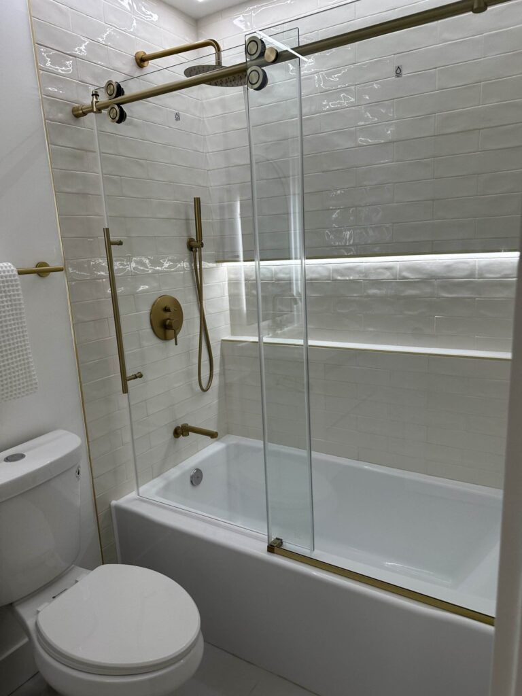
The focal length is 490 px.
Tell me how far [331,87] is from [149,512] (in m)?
1.91

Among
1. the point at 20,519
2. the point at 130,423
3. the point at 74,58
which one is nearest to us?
the point at 20,519

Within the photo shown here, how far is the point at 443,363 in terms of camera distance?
2018 millimetres

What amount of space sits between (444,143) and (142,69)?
4.33 ft

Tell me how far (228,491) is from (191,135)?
1.65 m

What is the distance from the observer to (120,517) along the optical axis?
7.07ft

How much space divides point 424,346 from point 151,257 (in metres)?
1.23

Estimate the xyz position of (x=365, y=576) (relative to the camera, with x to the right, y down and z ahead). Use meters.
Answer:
(0.33, 0.73, 1.57)

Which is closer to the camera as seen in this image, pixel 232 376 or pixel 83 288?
pixel 83 288

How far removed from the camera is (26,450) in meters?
1.71

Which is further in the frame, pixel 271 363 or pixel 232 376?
pixel 232 376

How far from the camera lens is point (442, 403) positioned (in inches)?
79.8

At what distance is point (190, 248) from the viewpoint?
228cm

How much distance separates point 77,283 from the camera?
76.5 inches

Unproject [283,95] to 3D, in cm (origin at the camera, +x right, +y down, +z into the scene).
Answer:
(7, -78, 153)

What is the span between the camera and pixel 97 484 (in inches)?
83.1

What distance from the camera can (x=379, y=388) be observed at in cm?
217

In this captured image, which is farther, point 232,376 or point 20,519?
point 232,376

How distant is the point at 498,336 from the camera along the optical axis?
1914 millimetres

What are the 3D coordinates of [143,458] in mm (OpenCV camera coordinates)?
(-539, 505, 2260)

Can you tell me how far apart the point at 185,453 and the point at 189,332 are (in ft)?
1.92

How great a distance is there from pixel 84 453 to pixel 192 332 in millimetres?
714

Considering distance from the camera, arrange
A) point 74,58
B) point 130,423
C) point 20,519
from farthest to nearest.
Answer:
point 130,423 > point 74,58 > point 20,519
